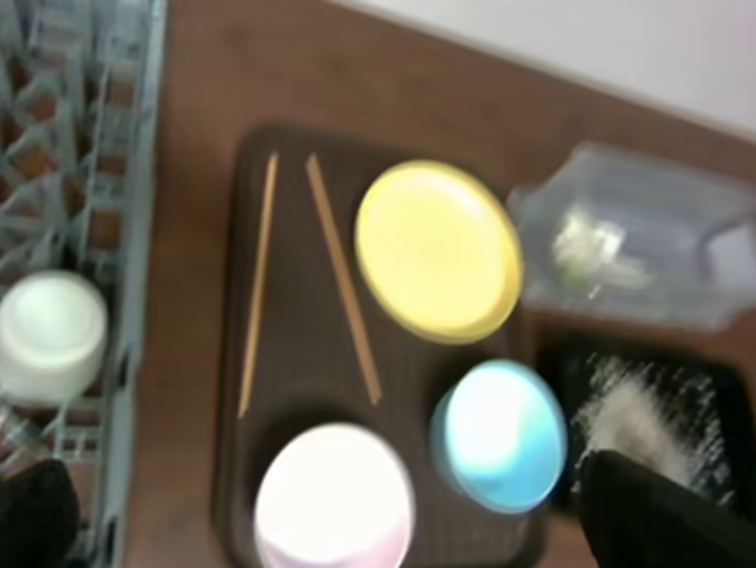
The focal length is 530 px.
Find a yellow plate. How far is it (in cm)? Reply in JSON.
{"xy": [437, 244], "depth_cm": 54.3}
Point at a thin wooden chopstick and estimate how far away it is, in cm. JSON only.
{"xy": [346, 288], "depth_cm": 49.2}
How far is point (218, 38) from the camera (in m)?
0.534
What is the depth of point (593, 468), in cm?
9.3
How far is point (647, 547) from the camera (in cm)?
7.7
